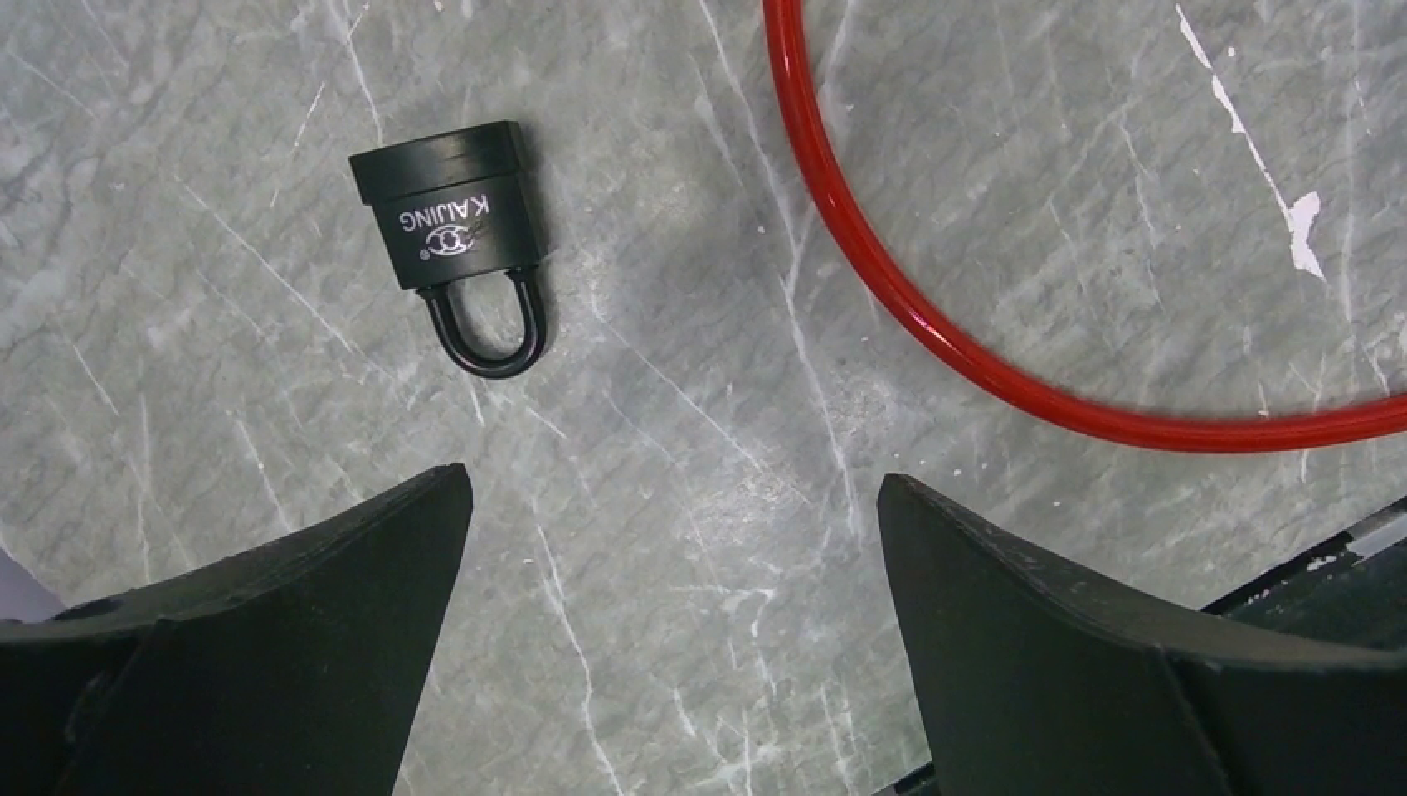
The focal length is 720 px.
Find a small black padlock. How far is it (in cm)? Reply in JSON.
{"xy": [442, 183], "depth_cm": 23.7}
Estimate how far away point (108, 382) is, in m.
0.291
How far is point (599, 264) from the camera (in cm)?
27.1
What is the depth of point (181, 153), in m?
0.264
